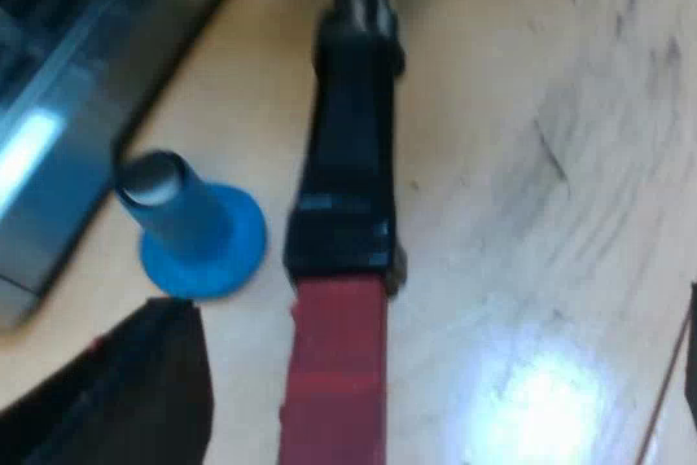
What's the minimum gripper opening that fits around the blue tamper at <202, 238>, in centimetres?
The true width of the blue tamper at <202, 238> is 4.6 cm.
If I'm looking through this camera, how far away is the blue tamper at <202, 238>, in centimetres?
From the lens, the blue tamper at <202, 238> is about 29.3 cm away.
